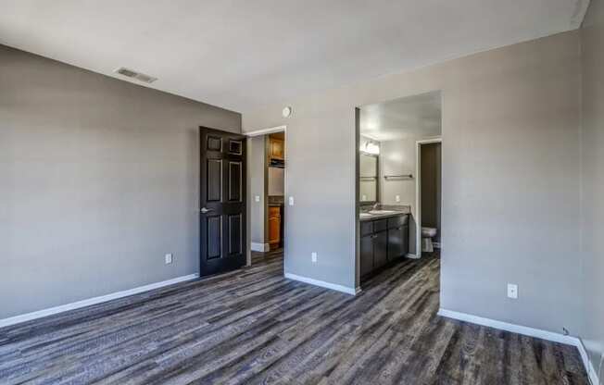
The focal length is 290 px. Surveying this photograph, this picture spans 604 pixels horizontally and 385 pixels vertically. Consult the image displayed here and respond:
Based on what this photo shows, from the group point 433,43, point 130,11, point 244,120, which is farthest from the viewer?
point 244,120

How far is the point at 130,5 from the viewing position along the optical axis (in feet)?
6.64

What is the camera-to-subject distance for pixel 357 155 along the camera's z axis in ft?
11.3

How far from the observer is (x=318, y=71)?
313 cm

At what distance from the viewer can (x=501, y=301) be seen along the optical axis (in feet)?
8.36

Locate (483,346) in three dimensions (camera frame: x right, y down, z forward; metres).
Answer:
(1.41, 1.20, 2.28)

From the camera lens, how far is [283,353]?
2199 millimetres

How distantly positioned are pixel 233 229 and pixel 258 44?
9.07 ft

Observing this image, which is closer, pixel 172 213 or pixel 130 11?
pixel 130 11

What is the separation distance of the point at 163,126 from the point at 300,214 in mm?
2102

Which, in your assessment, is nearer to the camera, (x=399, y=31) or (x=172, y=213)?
(x=399, y=31)

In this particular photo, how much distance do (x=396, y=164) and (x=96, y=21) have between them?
4.87m

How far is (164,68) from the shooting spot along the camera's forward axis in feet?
10.1

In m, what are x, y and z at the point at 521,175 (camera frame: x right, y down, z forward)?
(1.83, -0.14, 2.45)

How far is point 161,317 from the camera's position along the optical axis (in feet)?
9.20

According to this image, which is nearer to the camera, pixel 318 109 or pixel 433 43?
pixel 433 43

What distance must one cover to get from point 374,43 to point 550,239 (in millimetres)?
2149

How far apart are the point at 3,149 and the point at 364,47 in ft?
10.9

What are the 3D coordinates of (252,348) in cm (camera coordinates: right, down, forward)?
(-38, 120, 226)

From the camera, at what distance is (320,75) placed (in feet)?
10.6

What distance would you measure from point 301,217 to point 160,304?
6.29 feet

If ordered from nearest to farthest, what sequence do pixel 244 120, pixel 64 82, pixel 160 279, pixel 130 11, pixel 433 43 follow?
pixel 130 11, pixel 433 43, pixel 64 82, pixel 160 279, pixel 244 120

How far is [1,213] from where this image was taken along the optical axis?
2594 millimetres
